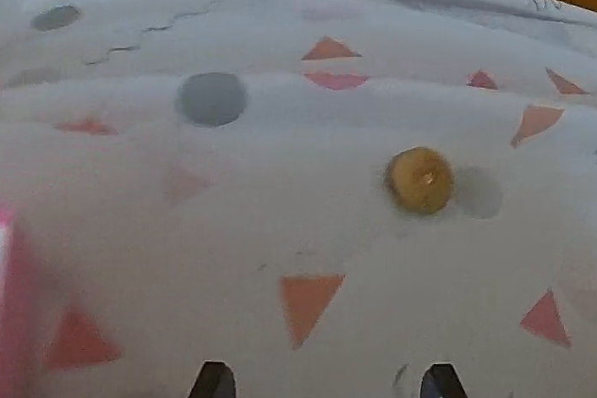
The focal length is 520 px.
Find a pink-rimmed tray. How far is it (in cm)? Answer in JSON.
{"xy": [5, 292], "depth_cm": 13.1}
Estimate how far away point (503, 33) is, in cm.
31.8
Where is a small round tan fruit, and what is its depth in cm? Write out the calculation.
Position in the image: (419, 180)
Edges: (409, 149), (431, 215)
Span in pixels = sqrt((431 - 409)^2 + (215 - 149)^2) = 70 px
Physical span ≈ 3.0 cm
Depth = focal length * physical span / span in pixels = 520 * 3.0 / 70 = 22.3 cm
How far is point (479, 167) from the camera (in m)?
0.25
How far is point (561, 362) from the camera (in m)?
0.19
